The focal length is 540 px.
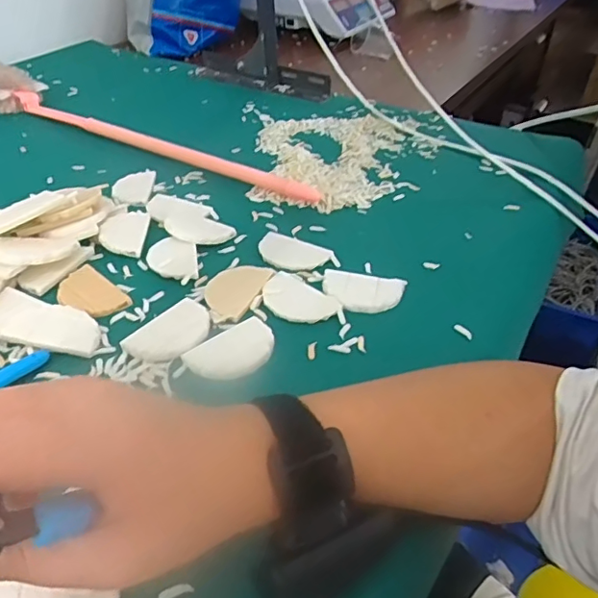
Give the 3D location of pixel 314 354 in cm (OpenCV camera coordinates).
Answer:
(1.2, 4.1, 40.0)

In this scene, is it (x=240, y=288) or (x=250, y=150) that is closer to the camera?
(x=240, y=288)

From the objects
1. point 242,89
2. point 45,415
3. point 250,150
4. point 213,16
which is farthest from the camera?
point 213,16

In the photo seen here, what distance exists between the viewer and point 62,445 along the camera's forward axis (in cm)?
16.4

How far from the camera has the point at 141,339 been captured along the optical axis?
39.6cm

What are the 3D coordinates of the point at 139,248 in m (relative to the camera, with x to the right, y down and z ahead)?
(-0.147, -0.047, 0.497)

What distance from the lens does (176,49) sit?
3.286 ft

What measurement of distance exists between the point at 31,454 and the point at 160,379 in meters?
0.224

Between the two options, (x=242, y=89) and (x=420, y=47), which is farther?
(x=420, y=47)

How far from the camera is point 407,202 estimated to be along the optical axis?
577mm

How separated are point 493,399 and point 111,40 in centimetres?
105.3

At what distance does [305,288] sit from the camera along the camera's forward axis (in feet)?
1.495

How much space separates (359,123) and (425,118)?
9.5cm

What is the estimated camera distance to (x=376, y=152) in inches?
26.66

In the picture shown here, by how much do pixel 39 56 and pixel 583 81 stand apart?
2.000 meters

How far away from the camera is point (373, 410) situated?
0.270 meters

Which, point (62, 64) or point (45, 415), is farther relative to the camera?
point (62, 64)

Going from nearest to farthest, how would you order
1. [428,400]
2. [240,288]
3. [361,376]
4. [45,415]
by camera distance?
[45,415], [428,400], [361,376], [240,288]

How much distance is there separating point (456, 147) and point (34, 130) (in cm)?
55.0

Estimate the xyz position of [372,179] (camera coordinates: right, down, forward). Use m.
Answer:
(0.084, -0.137, 0.615)

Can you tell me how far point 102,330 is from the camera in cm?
41.4

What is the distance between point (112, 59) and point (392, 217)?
664 millimetres

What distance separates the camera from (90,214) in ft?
1.648
